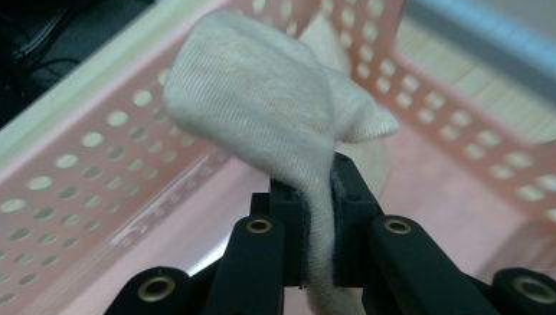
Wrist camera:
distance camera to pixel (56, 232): 0.168 m
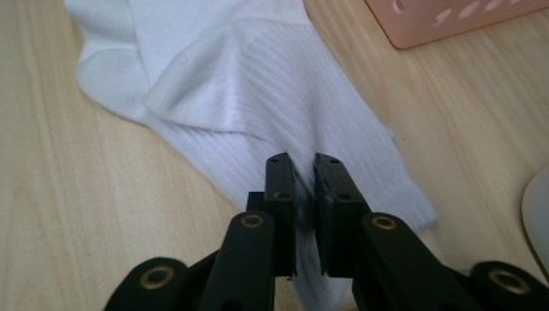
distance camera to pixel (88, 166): 0.127 m
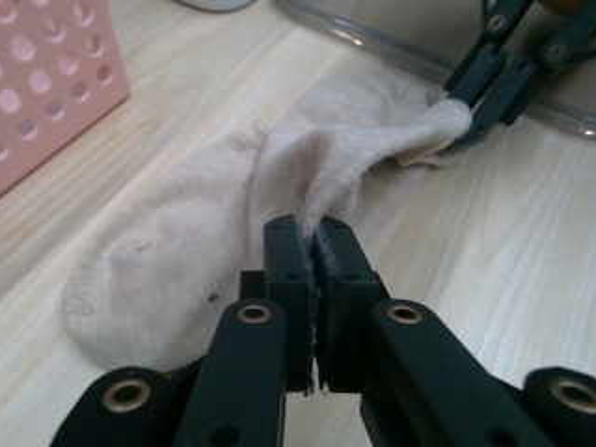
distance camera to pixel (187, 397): 0.062 m
